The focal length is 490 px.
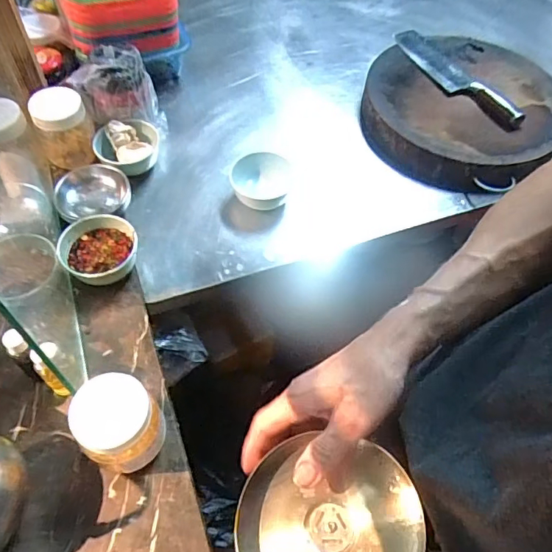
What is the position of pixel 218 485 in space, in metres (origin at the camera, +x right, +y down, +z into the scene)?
(-0.120, 0.439, 1.030)

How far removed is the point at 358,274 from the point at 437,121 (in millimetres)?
287

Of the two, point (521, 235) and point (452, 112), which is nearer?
point (521, 235)

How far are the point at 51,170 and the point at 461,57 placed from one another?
76.4cm

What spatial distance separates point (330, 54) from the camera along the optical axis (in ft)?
3.289

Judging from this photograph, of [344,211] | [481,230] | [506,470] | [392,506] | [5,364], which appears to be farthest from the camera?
[344,211]

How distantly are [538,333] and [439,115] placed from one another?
0.619 m

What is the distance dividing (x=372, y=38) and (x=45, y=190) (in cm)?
73.5

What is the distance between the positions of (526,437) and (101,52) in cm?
76.8

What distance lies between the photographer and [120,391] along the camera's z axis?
1.595 feet

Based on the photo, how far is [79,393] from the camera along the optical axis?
0.481 meters

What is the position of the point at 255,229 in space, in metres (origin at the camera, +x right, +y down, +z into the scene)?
(-0.031, -0.072, 0.751)

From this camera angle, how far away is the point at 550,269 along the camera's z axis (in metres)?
0.392

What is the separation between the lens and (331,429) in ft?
1.189

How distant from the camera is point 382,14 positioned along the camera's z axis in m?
1.090

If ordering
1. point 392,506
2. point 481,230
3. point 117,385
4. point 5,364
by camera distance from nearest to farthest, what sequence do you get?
point 392,506
point 481,230
point 117,385
point 5,364

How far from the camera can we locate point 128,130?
2.550ft

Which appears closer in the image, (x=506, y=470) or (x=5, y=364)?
(x=506, y=470)

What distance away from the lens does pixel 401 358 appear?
369mm

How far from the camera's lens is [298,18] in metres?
1.061

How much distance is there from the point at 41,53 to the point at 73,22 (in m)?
0.071

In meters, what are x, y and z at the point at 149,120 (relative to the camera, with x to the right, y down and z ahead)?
(-0.208, -0.254, 0.802)
